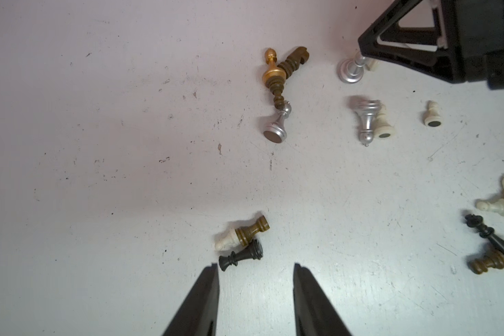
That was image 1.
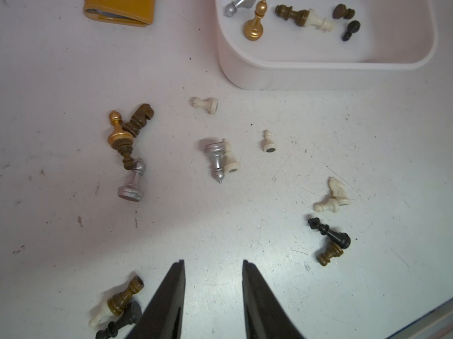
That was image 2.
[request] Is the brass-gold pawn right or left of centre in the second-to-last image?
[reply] Right
